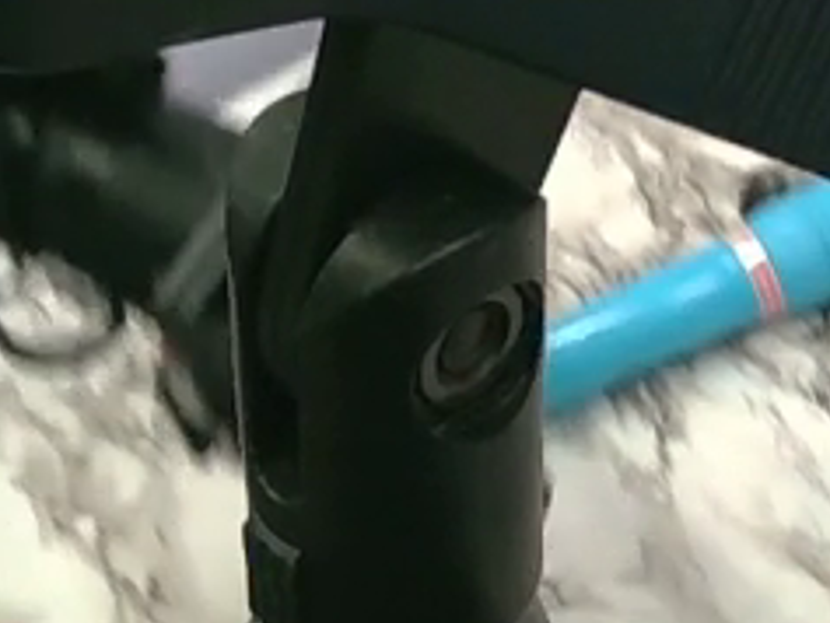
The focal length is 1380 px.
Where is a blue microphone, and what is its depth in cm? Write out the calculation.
Pixel: (828, 239)
Endpoints: (706, 245), (742, 333)
Apparent size = √((742 - 706)² + (333 - 245)²) = 95 px
Physical size ≈ 3.6 cm
Depth = focal length · physical size / apparent size = 1380 · 3.6 / 95 = 52.3 cm
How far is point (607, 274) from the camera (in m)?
0.583
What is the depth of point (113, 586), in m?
0.541
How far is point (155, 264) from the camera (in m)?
0.334
